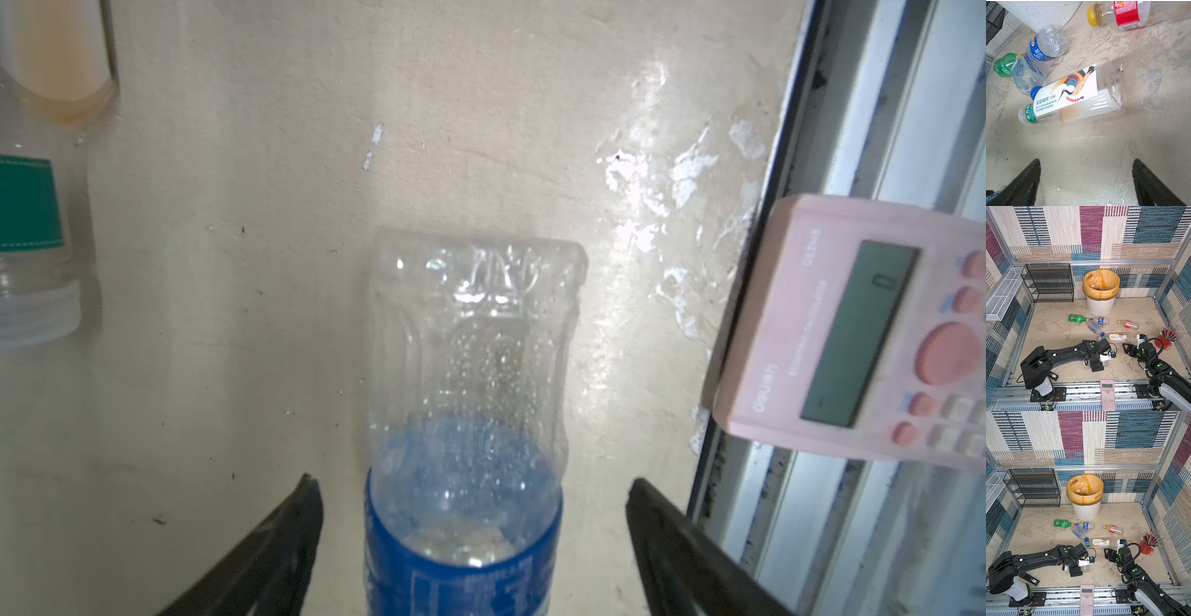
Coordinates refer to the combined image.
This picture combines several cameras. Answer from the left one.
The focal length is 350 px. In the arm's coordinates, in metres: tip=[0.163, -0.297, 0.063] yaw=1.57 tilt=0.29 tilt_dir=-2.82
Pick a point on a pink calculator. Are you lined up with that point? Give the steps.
Pink calculator: pixel (854, 330)
Spot straight below the gripper: (482, 402)
Error right in the picture ≈ 0.128 m
Error up in the picture ≈ 0.035 m
Picture right, in the arm's axes = (cos(yaw), sin(yaw)) = (cos(1.57), sin(1.57)) = (0.001, 1.000)
Picture up, in the arm's axes = (-sin(yaw), cos(yaw)) = (-1.000, 0.001)
Move = error right · picture right + error up · picture up = 0.128 · (0.001, 1.000) + 0.035 · (-1.000, 0.001) = (-0.035, 0.128) m
New position = tip + move = (0.163, -0.297) + (-0.035, 0.128) = (0.128, -0.169) m
Length of the move = √((-0.035)² + 0.128²) = 0.133 m
Lined up (within 0.02 m)? 0.133 ≥ 0.02, so no
